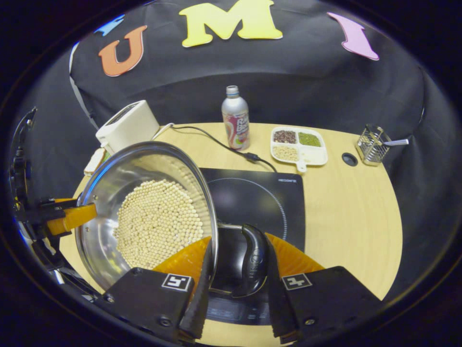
Input: Grasp planning: width of the metal bottle? (in centimetres)
Output: About 6.2 centimetres
Input: How far back from the lens is the metal bottle? (in centimetres)
Output: About 33.9 centimetres
Input: Give me the depth of the black induction cooktop. (in centimetres)
Output: About 27.4 centimetres
